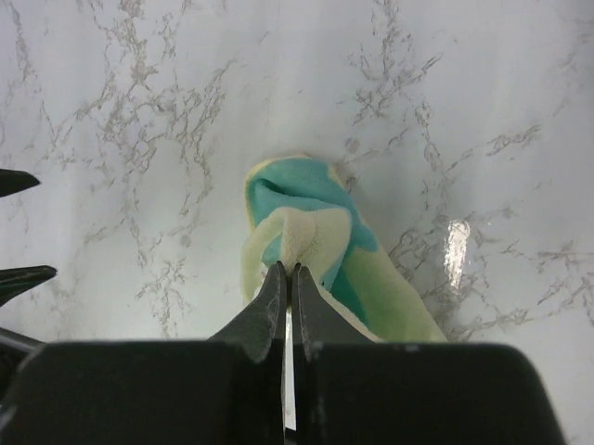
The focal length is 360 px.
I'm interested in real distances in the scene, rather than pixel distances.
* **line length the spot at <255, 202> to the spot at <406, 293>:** 0.152m.
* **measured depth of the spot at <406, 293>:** 0.287m.
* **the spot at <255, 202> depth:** 0.334m.
